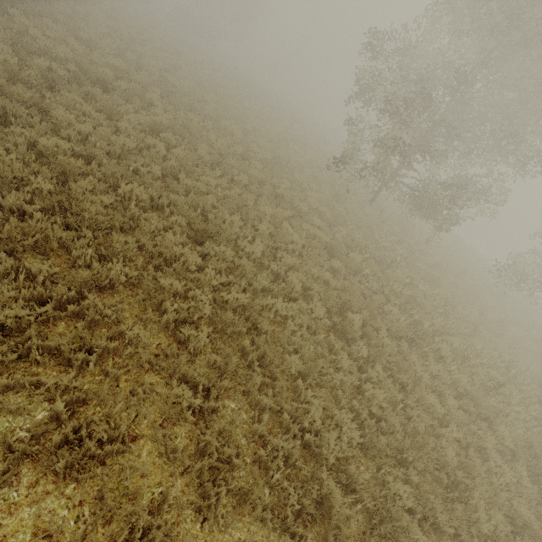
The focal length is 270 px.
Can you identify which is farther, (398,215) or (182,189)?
(398,215)

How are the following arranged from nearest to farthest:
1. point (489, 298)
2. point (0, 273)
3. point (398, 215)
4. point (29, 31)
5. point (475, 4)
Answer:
point (0, 273) < point (29, 31) < point (475, 4) < point (489, 298) < point (398, 215)

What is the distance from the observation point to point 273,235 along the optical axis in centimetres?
959

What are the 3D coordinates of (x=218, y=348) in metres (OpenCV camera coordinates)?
(-0.99, 1.46, 5.09)

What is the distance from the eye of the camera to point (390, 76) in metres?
16.6

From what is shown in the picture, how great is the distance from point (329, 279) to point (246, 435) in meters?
5.75

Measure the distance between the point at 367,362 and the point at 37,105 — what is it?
1120cm

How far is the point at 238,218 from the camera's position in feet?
26.2

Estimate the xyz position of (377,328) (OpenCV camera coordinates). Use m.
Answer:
(3.26, 1.75, 8.31)

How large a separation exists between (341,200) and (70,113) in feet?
42.4

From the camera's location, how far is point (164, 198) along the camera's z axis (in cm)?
710

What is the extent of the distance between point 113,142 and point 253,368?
728 centimetres

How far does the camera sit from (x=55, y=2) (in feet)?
48.2

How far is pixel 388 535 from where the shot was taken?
381 centimetres

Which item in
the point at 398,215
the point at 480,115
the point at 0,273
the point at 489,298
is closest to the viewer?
the point at 0,273

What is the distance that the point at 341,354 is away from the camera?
20.7 ft

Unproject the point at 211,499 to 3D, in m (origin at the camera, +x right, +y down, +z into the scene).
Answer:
(-0.74, 2.84, 3.37)

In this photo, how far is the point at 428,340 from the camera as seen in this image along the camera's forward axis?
357 inches

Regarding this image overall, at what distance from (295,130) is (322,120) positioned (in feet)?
89.9

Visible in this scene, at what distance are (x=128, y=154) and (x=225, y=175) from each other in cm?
354

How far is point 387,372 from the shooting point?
287 inches

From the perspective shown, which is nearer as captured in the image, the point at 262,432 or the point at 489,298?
the point at 262,432

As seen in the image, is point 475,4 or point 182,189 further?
point 475,4
